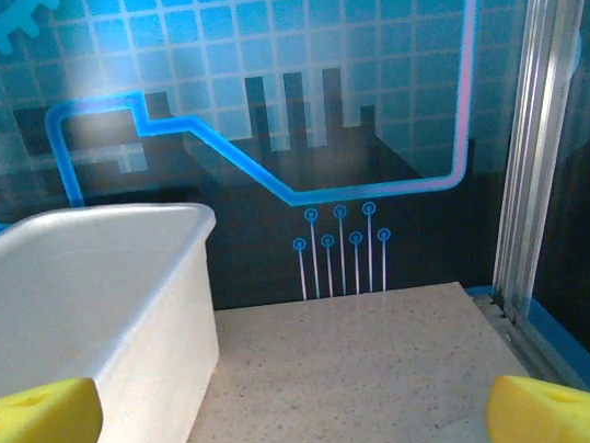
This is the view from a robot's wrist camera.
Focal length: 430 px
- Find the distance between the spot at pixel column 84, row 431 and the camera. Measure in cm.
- Around 8.6 centimetres.
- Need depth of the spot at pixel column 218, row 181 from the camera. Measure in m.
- Around 0.517 metres.
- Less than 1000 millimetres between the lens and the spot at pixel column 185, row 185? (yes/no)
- Yes.
